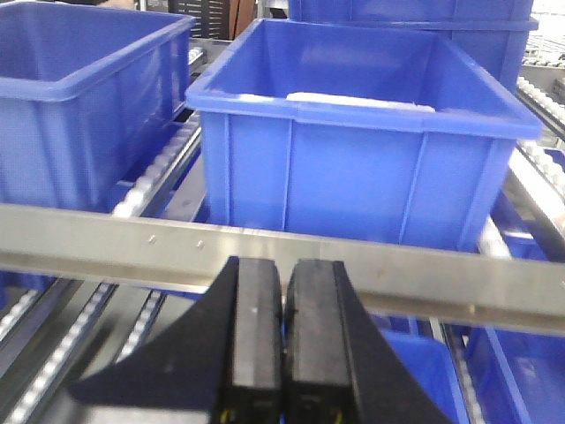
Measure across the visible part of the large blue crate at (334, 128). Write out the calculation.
Physical size ≈ 31.3 cm
Opposite edges: (201, 114), (512, 148)
Apparent size = √((512 − 201)² + (148 − 114)²) = 313 px
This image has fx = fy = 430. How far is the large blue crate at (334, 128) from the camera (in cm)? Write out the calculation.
Distance from the camera = focal length × physical size ÷ apparent size = 430 × 31.3 ÷ 313 = 43.0 cm
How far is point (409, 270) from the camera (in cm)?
49.5
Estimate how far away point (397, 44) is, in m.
0.82
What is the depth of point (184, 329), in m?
0.08
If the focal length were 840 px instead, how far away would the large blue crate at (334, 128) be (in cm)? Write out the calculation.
Distance from the camera = focal length × physical size ÷ apparent size = 840 × 31.3 ÷ 313 = 84.0 cm
